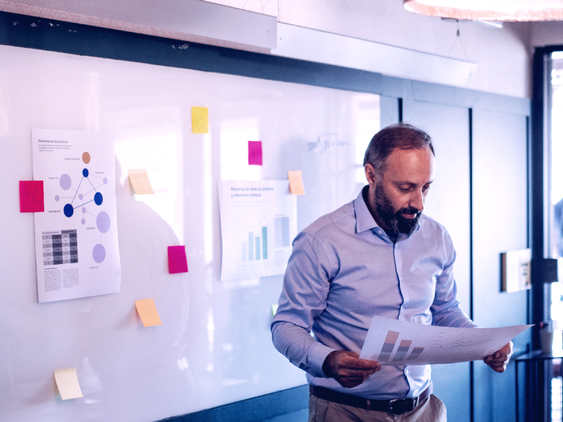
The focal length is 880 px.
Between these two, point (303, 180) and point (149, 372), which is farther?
point (303, 180)

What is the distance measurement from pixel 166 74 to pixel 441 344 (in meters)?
1.39

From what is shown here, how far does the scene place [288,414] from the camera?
147 inches

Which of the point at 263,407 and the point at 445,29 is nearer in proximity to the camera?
the point at 263,407

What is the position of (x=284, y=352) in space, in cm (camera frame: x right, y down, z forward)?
(1, 46, 287)

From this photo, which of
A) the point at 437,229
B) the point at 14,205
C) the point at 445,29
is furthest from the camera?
the point at 445,29

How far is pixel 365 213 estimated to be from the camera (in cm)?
308

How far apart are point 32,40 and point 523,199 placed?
358cm

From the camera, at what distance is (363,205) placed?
311 centimetres

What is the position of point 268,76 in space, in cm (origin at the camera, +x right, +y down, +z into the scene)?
(-5, -55, 363)

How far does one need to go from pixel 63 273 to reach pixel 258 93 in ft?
3.81

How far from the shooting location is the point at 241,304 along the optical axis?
352 cm

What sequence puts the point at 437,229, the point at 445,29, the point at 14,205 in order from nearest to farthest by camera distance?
the point at 14,205 → the point at 437,229 → the point at 445,29

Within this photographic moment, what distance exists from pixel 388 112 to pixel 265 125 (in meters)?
0.91

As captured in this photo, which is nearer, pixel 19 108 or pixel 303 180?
pixel 19 108

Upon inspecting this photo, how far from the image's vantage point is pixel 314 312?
3023 millimetres

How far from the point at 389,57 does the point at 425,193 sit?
1.27m

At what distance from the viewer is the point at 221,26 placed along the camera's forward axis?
10.8 ft

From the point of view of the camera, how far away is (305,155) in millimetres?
3844

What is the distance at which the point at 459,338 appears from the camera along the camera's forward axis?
8.75 feet

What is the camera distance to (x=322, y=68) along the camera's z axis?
3.90 meters

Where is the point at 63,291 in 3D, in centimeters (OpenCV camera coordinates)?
(-68, 25, 285)

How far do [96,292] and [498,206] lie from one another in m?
2.98
